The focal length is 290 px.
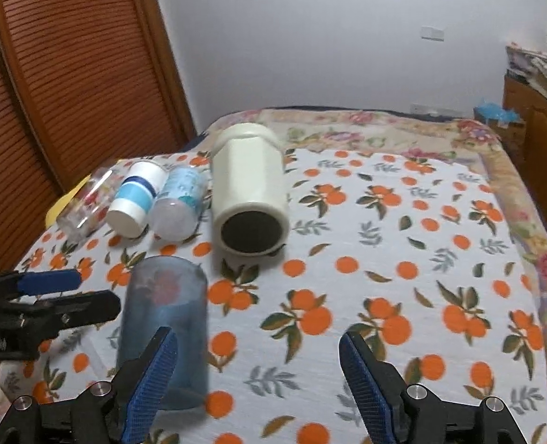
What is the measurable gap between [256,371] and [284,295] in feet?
0.235

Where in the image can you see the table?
(477,274)

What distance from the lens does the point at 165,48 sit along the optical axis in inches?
76.03

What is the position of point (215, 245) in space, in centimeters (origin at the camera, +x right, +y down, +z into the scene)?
(-6.1, 2.5, 30.0)

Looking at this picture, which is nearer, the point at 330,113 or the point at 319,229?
the point at 319,229

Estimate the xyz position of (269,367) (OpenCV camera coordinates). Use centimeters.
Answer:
(-0.2, 10.4, 18.9)

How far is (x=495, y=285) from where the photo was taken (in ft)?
0.678

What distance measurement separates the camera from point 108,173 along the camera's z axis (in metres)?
0.376

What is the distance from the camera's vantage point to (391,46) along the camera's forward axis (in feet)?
5.367

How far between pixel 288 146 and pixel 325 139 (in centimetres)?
15.5

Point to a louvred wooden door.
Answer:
(31, 86)

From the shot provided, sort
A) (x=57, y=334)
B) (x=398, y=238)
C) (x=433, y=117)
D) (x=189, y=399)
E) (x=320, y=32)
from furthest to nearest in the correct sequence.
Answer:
(x=320, y=32), (x=433, y=117), (x=398, y=238), (x=189, y=399), (x=57, y=334)

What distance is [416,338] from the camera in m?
0.188

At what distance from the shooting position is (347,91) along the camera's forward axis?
196.3 cm

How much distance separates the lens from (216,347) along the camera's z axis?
0.678 feet

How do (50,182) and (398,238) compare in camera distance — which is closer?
(398,238)

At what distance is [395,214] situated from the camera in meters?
0.301

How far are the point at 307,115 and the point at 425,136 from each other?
1.856 ft

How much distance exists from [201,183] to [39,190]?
773 mm
